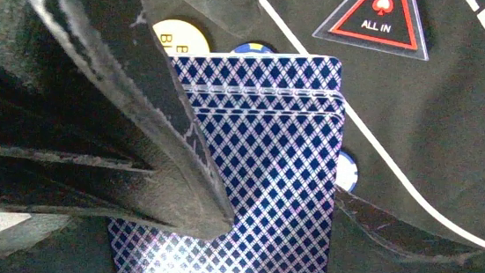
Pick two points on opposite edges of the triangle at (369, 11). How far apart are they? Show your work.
True size ≈ 5.5 cm
Opposite edges: (324, 21), (416, 1)
Apparent size = sqrt((416 - 324)^2 + (21 - 1)^2) = 94 px
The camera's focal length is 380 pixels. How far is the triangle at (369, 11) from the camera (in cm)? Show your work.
Distance = focal length * true size / apparent size = 380 * 5.5 / 94 = 22.2 cm
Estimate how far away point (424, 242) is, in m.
0.072
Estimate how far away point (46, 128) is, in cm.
6.4
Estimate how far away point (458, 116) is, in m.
0.248
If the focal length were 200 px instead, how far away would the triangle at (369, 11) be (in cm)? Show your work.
Distance = focal length * true size / apparent size = 200 * 5.5 / 94 = 11.7 cm
